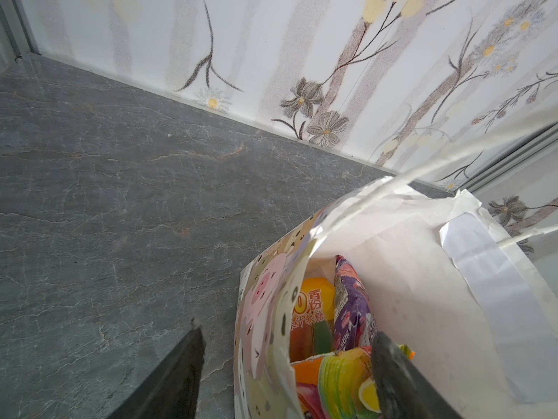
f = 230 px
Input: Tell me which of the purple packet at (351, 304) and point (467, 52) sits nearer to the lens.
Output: the purple packet at (351, 304)
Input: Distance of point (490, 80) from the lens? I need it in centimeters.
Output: 53.0 centimeters
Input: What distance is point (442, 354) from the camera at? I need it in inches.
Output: 8.6 inches
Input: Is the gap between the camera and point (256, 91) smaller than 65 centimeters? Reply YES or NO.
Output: YES
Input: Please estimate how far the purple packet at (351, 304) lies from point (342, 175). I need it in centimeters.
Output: 39.8 centimeters
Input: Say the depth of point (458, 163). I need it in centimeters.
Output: 73.7 centimeters
